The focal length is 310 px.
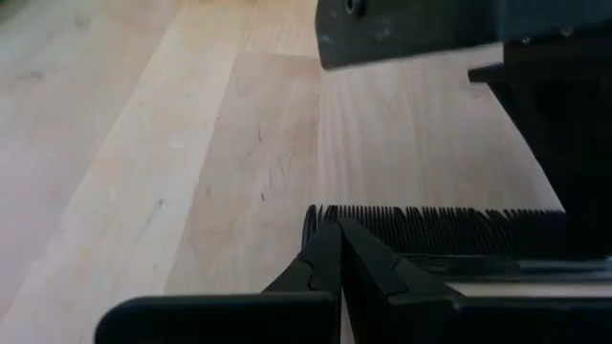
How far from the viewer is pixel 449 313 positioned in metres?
0.04

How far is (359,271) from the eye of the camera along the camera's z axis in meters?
0.08

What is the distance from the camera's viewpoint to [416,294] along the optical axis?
58mm

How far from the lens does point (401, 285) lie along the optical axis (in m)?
0.06

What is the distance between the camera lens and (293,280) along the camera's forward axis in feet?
0.21

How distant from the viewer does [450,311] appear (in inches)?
1.46

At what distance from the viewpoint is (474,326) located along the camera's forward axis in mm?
36

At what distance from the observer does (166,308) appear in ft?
0.12

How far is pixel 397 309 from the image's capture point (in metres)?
0.05
